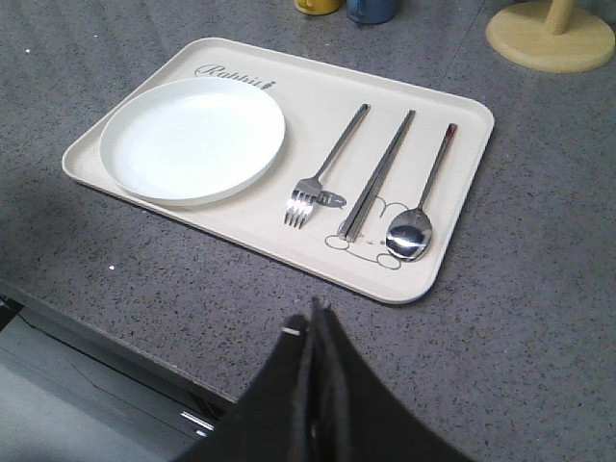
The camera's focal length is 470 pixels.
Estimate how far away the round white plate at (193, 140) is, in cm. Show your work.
Real size ≈ 18.2 cm
Opposite edges: (100, 157), (284, 126)
Size in pixels = sqrt((284 - 100)^2 + (157 - 126)^2) = 187 px
Distance from the camera = focal length * real size / size in pixels = 470 * 18.2 / 187 = 45.7 cm
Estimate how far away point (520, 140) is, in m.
0.481
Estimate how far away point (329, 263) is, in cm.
39.2
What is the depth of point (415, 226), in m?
0.396
